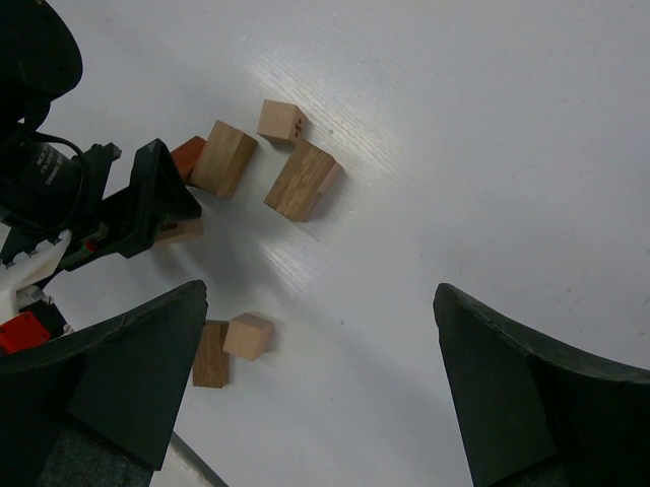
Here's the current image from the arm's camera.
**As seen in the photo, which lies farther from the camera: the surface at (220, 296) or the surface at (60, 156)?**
surface at (220, 296)

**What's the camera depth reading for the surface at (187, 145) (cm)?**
36

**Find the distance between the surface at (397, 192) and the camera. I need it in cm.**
34

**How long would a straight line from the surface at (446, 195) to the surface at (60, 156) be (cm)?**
28

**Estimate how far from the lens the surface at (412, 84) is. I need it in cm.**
34

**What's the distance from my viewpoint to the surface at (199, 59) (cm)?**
38

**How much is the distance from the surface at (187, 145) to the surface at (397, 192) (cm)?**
19

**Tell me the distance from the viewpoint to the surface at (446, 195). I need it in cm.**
33

